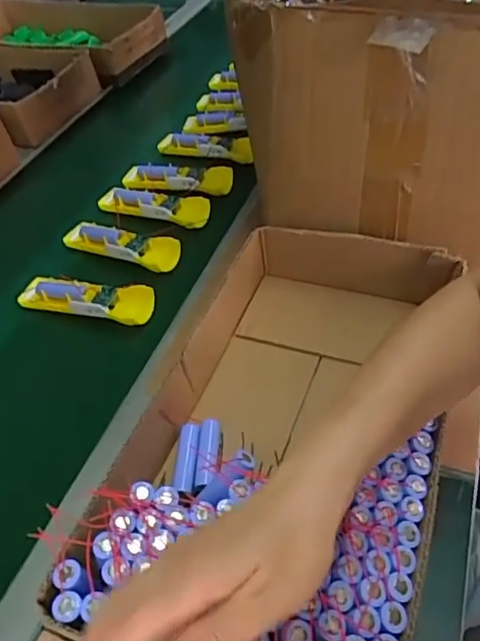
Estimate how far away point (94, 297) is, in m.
0.644
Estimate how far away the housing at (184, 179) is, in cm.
80.9
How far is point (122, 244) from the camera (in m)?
0.708
